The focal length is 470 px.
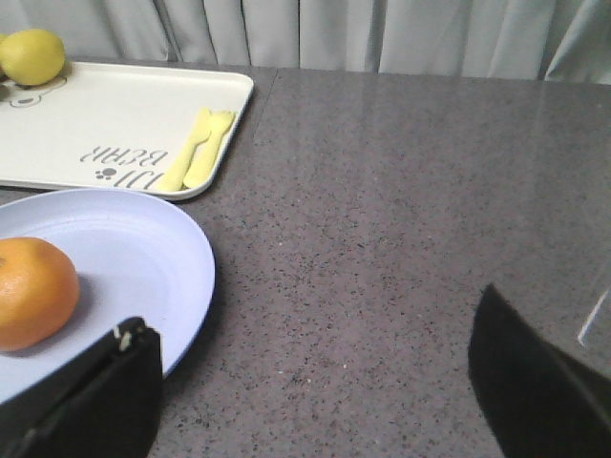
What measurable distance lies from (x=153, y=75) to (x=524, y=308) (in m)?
0.524

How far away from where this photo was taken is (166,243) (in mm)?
380

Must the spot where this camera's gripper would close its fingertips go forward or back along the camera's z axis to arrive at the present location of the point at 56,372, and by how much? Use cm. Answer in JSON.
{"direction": "back", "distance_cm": 2.9}

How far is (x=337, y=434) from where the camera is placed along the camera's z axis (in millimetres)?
277

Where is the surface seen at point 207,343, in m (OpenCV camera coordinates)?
(-0.065, 0.086, 0.324)

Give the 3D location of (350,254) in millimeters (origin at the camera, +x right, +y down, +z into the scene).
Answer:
(40, 30, 389)

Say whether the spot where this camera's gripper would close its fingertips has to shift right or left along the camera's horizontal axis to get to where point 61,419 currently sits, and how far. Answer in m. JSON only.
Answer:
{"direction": "left", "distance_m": 0.041}

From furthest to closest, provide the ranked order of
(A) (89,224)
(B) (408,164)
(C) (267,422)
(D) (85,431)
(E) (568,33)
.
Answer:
1. (E) (568,33)
2. (B) (408,164)
3. (A) (89,224)
4. (C) (267,422)
5. (D) (85,431)

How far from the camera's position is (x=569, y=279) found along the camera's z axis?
1.219ft

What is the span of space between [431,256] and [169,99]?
378 mm

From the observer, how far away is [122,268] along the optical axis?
37.1 cm

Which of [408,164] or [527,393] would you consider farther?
[408,164]

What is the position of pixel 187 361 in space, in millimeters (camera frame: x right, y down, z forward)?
(-76, 95, 313)

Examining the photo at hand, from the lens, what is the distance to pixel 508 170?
0.483 metres

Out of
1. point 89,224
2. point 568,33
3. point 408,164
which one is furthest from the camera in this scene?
point 568,33

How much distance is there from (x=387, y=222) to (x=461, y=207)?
0.075m

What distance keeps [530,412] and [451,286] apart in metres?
0.286

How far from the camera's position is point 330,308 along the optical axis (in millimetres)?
346

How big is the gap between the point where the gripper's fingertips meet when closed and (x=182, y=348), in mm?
196

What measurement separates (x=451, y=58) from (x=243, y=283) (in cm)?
46.3

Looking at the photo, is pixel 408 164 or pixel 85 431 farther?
pixel 408 164

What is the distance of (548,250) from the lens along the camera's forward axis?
395 millimetres

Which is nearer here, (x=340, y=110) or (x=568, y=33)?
(x=340, y=110)

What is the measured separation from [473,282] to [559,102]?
357mm

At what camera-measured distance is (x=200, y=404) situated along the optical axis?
0.291 m

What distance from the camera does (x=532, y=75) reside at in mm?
645

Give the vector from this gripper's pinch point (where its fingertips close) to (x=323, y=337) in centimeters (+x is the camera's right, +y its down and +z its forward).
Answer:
(1.1, 5.1, 21.1)
